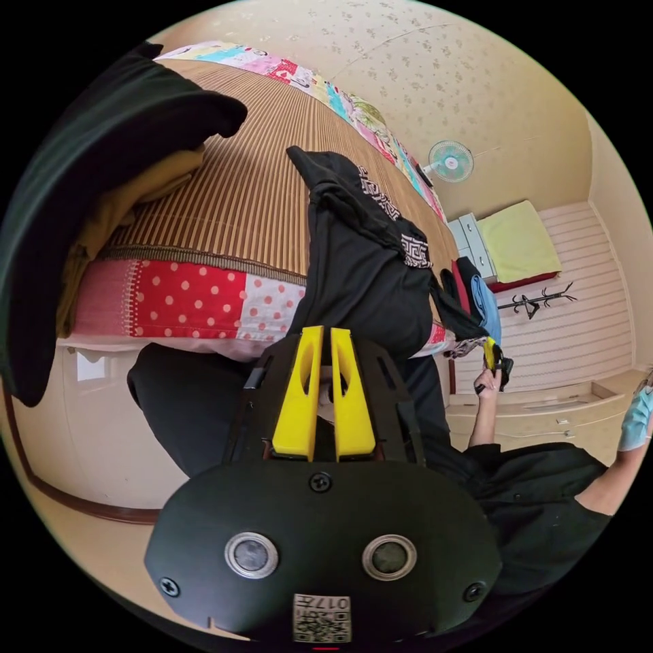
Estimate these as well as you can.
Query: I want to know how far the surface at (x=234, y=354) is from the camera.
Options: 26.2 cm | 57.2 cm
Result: 26.2 cm
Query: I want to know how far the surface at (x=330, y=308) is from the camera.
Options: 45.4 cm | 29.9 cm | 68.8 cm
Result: 29.9 cm
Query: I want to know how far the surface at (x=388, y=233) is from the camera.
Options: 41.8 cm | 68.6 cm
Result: 41.8 cm
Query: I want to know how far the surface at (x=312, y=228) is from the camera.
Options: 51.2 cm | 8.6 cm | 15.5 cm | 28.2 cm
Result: 28.2 cm
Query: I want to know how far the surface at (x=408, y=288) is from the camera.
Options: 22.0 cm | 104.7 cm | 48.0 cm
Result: 48.0 cm
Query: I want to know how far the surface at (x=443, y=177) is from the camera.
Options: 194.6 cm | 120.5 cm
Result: 120.5 cm
